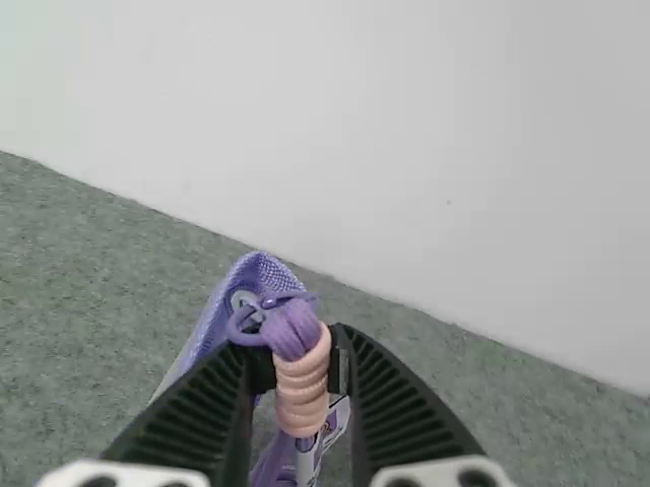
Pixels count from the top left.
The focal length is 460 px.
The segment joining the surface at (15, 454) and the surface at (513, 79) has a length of 0.428 m.
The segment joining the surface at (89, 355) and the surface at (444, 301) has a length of 0.335 m.
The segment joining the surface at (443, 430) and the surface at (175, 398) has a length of 0.051 m.
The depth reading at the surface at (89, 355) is 0.341 m.
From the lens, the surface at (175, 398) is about 0.090 m away.
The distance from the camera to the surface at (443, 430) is 0.085 m.
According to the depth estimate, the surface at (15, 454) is 0.279 m from the camera.
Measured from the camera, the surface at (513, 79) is 0.356 m away.
